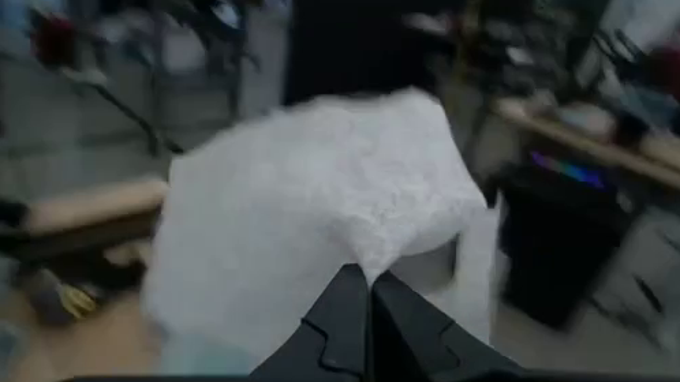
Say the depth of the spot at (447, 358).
0.06m
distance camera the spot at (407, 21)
2.71m
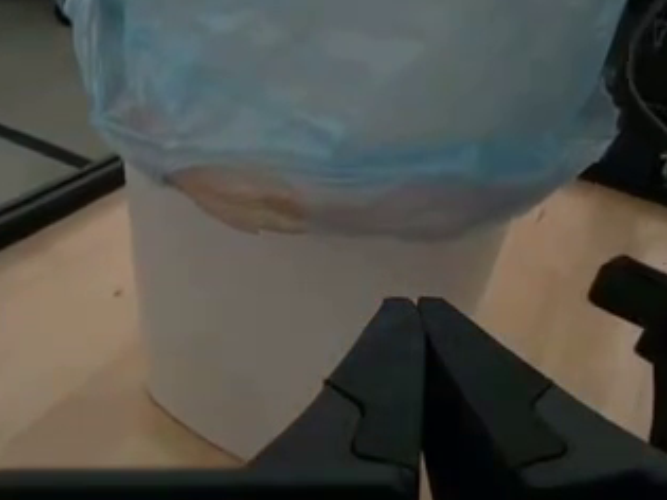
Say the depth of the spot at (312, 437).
0.06m
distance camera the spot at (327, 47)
0.21m
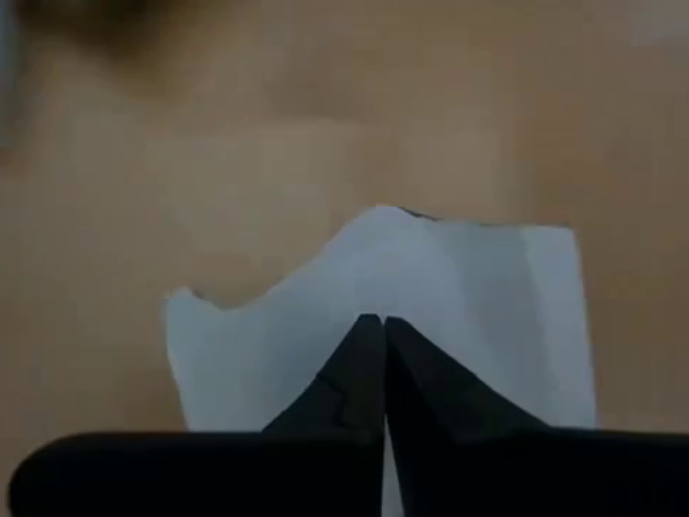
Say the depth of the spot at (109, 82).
0.12m
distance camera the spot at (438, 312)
0.12m
